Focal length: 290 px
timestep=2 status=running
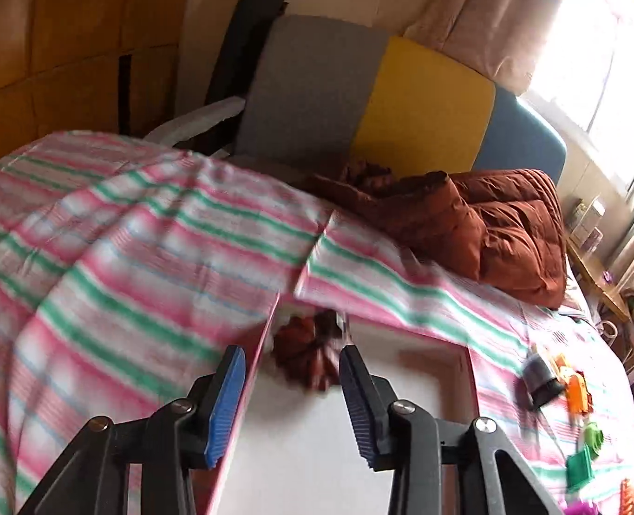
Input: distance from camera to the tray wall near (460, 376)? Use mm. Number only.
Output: 227
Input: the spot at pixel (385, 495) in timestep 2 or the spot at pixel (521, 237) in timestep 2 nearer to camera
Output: spot at pixel (385, 495) in timestep 2
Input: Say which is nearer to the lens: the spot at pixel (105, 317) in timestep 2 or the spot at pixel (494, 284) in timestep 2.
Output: spot at pixel (105, 317) in timestep 2
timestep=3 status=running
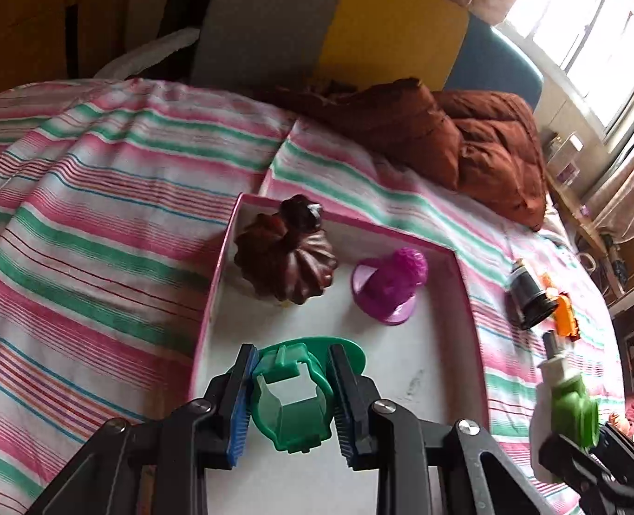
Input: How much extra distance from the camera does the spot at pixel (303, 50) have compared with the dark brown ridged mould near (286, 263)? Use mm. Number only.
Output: 516
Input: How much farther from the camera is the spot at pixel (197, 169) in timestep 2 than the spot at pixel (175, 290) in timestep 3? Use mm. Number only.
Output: 211
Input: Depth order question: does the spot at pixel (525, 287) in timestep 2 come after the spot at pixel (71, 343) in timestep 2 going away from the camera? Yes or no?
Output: Yes.
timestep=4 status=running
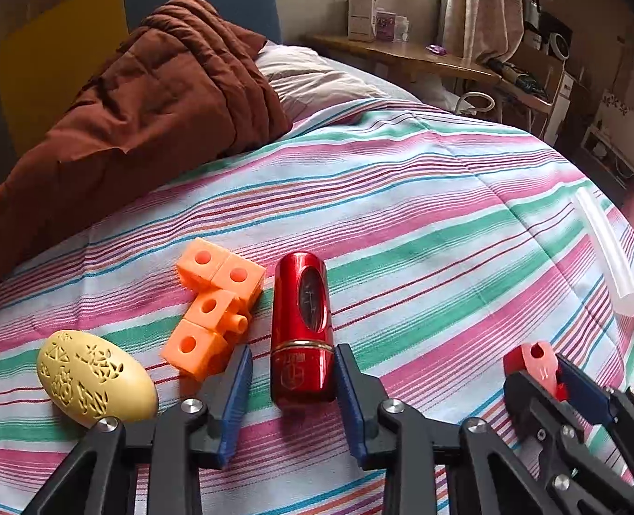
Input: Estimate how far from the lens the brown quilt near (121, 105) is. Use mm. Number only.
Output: 182
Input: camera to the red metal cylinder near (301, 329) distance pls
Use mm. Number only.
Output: 108
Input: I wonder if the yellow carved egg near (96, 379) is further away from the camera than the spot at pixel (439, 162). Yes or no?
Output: No.
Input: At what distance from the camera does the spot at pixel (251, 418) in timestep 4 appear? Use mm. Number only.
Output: 104
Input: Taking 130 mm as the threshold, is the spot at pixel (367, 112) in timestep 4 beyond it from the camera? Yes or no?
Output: Yes.
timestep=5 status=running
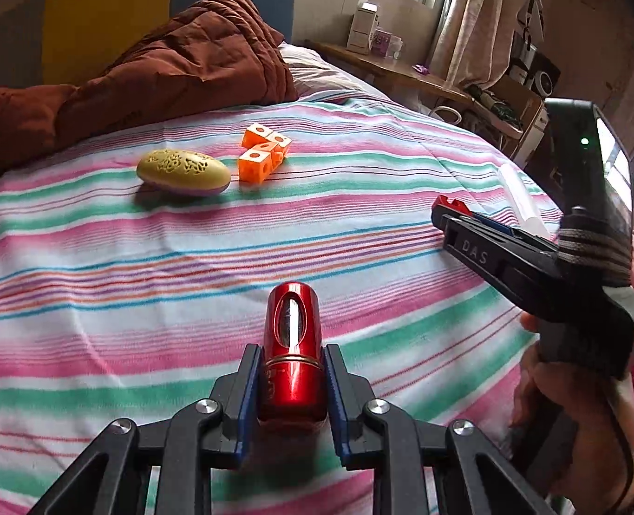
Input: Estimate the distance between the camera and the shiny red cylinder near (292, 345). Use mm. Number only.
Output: 105
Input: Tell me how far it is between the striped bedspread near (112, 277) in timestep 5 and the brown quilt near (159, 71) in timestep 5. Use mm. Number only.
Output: 241
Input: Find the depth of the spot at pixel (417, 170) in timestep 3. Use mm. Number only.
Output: 347
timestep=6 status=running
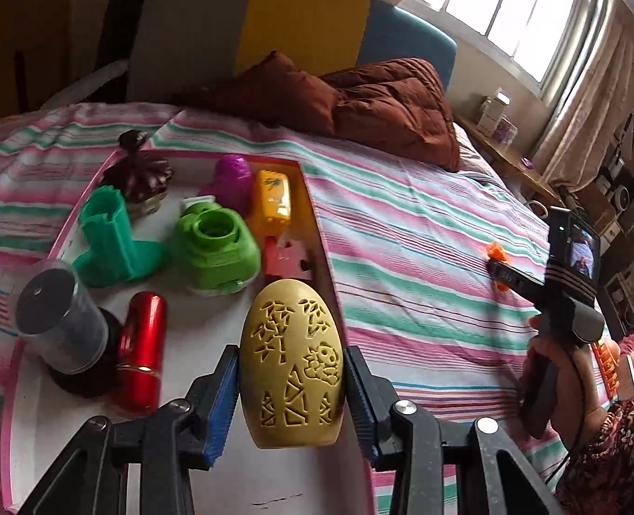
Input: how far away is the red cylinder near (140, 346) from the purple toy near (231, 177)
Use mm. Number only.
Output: 148
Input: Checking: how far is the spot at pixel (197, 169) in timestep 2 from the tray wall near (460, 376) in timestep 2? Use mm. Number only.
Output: 420
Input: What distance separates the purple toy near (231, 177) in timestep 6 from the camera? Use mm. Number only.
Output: 216
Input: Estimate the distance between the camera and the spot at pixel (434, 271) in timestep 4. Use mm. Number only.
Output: 157
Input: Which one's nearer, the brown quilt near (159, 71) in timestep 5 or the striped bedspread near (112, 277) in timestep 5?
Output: striped bedspread
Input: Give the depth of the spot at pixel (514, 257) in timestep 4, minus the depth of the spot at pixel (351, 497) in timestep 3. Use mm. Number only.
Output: 46
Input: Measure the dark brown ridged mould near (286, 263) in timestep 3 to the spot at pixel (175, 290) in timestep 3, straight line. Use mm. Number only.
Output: 77
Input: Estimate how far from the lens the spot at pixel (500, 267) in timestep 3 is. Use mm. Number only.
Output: 316
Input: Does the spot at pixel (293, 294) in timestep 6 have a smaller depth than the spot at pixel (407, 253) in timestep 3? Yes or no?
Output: Yes.
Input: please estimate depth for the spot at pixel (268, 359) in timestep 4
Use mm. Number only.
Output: 121
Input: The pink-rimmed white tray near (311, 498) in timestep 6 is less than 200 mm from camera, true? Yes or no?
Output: Yes.
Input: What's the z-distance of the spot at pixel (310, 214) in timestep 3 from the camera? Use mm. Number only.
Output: 145
